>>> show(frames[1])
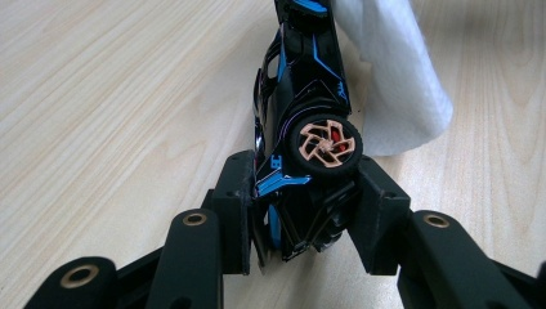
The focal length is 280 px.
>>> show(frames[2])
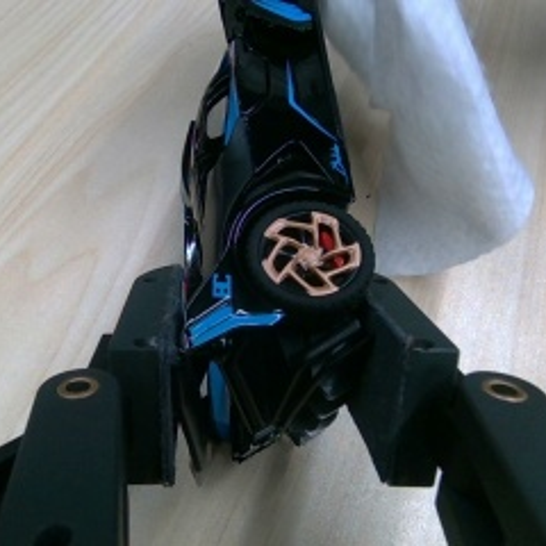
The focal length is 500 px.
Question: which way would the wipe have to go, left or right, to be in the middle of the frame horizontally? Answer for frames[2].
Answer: Left

